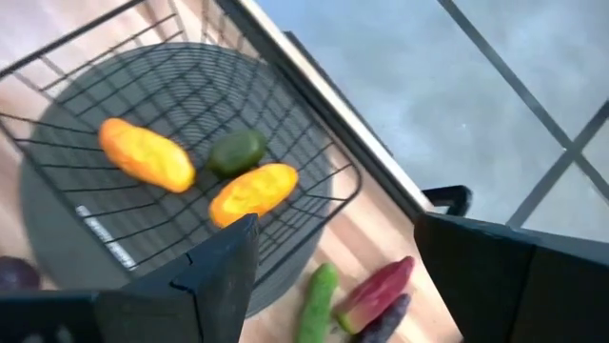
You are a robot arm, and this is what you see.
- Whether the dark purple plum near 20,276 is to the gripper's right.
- nope
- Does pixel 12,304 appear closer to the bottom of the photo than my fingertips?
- yep
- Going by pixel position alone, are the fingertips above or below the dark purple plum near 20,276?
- above
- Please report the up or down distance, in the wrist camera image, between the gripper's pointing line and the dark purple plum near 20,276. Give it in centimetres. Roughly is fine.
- down: 15 centimetres
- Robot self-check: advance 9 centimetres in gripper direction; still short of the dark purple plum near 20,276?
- yep
